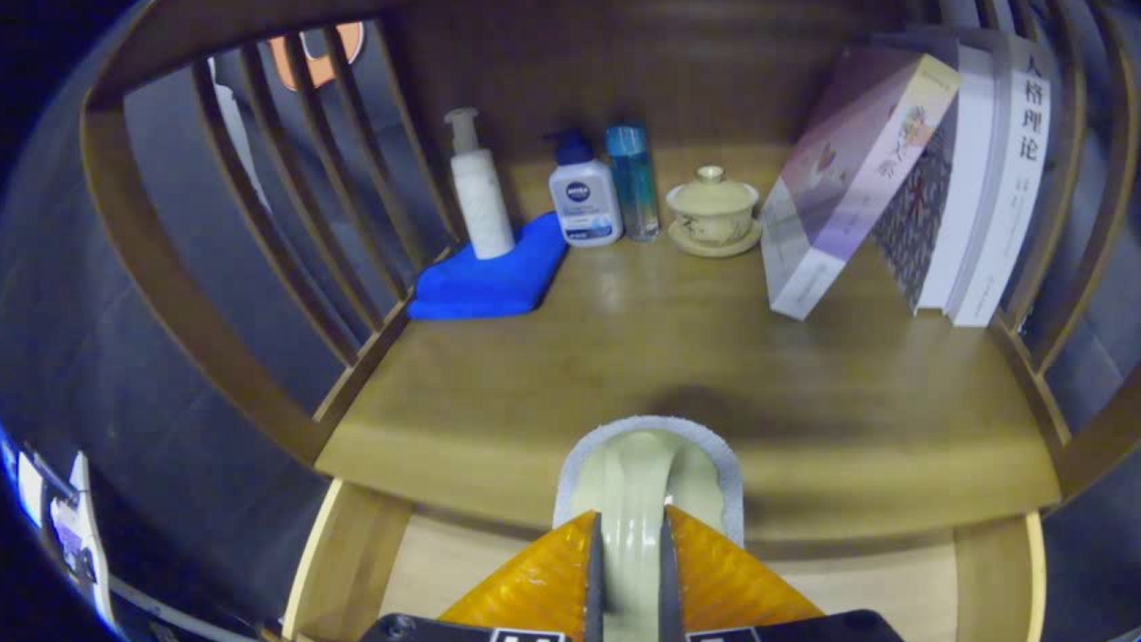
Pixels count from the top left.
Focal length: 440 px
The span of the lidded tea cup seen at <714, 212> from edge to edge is 73 millimetres.
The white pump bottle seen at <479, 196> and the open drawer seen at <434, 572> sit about 410 millimetres from each other.
